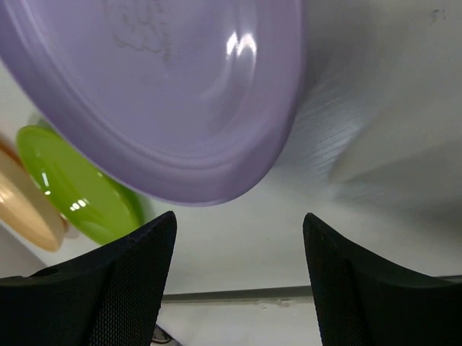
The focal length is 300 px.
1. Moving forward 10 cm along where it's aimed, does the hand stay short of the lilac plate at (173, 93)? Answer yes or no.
No.
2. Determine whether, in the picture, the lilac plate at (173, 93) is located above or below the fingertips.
Above.
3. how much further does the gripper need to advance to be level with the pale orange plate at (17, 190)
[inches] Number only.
4.9
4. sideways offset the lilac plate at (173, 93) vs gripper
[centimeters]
3.7 left
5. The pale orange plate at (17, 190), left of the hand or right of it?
left
